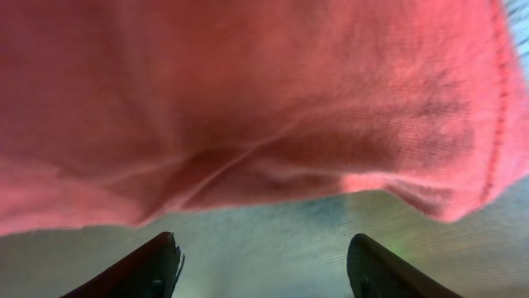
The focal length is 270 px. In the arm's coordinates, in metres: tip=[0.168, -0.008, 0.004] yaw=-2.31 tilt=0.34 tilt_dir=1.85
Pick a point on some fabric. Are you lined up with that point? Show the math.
Fabric: at (202, 104)
Spot straight below the gripper: (269, 209)
Offset right in the picture ≈ -0.019 m
Offset up in the picture ≈ 0.049 m
Picture right, in the arm's axes = (cos(yaw), sin(yaw)) = (cos(-2.31), sin(-2.31)) = (-0.674, -0.739)
Picture up, in the arm's axes = (-sin(yaw), cos(yaw)) = (0.739, -0.674)
Move = offset right × picture right + offset up × picture up = -0.019 × (-0.674, -0.739) + 0.049 × (0.739, -0.674) = (0.049, -0.019) m
Goal = tip + move = (0.168, -0.008) + (0.049, -0.019) = (0.217, -0.027) m
Length of the move = √(0.049² + (-0.019)²) = 0.053 m
Lined up (within 0.02 m)? 0.053 ≥ 0.02, so no
